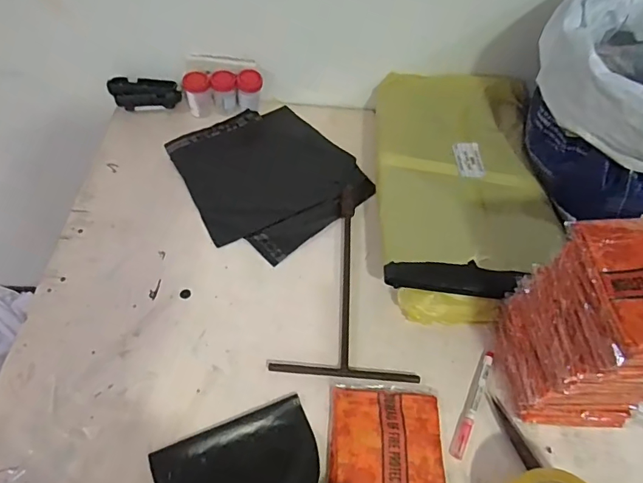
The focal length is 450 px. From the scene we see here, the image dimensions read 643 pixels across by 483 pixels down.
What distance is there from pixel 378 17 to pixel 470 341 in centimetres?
55.8

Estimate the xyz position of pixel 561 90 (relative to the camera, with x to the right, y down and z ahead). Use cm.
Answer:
(29.8, -18.7, 56.2)

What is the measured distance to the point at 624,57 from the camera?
74.7 centimetres

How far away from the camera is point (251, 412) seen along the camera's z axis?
1.709 ft

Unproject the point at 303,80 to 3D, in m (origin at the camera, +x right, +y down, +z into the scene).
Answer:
(-0.033, -0.299, 0.844)

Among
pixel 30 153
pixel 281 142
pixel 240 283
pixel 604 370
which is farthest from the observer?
pixel 30 153

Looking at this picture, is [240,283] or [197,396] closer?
[197,396]

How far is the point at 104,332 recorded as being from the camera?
0.562 metres

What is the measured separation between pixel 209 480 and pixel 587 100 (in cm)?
59.7

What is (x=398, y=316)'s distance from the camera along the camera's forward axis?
1.977ft

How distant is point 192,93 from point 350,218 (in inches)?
14.26

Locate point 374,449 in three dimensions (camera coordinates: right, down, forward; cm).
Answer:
(5.8, 22.6, 49.2)

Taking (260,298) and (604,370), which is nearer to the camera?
(604,370)

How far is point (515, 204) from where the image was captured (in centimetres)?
65.2

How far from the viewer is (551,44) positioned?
0.575 metres

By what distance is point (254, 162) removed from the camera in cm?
75.7

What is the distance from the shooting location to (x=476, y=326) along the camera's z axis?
605 mm

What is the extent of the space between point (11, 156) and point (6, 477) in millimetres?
1381

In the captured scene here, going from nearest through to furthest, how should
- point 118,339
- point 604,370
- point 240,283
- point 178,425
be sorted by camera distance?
point 604,370
point 178,425
point 118,339
point 240,283

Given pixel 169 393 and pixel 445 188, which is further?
pixel 445 188

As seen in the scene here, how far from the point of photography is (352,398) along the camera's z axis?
1.727 feet

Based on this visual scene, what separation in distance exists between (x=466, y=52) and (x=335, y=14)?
237 mm

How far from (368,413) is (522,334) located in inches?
7.93
